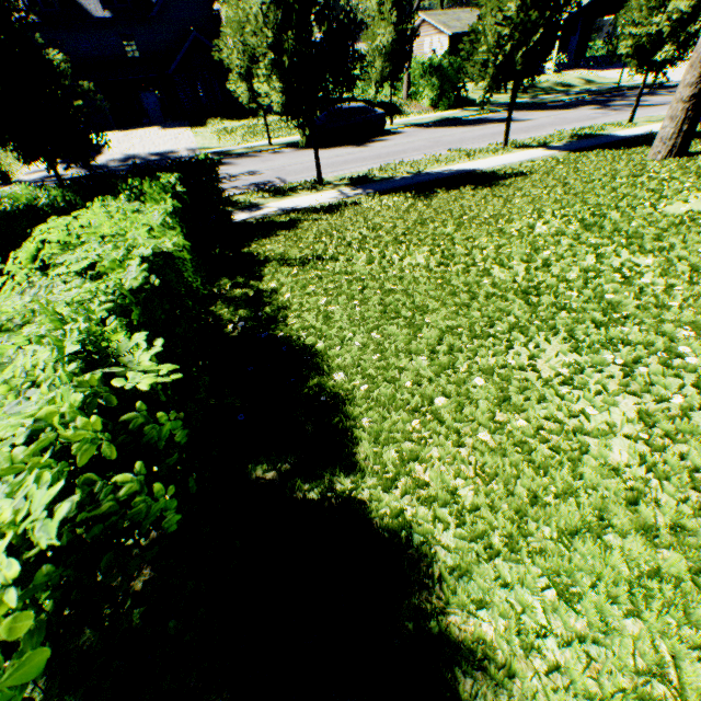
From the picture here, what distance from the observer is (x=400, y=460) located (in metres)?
2.40

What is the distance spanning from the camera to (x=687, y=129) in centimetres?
920

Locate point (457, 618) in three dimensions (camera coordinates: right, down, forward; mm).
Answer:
(508, 1274, 1667)

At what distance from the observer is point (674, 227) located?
5.20 m

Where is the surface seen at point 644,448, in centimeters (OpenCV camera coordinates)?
(192, 64, 229)

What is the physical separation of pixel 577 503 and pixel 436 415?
3.32ft

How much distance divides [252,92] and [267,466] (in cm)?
2248

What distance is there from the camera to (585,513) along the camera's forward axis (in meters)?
1.98

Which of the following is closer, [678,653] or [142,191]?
[678,653]

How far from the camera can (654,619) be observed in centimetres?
155

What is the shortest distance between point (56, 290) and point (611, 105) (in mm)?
29822

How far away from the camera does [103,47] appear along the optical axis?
27844 mm

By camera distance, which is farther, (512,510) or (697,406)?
(697,406)

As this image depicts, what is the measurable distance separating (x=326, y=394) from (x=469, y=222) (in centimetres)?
546

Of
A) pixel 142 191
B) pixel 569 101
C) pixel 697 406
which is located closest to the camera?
pixel 697 406

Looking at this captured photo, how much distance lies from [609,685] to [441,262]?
470 centimetres

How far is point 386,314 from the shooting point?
416cm

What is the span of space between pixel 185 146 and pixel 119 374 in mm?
27423

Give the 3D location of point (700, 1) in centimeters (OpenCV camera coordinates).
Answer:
(1261, -1257, 1263)

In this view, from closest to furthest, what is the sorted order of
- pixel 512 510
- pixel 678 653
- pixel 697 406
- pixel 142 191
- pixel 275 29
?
pixel 678 653 → pixel 512 510 → pixel 697 406 → pixel 142 191 → pixel 275 29

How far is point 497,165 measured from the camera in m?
12.3

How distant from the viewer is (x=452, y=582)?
5.68 feet

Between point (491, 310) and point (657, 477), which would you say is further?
point (491, 310)
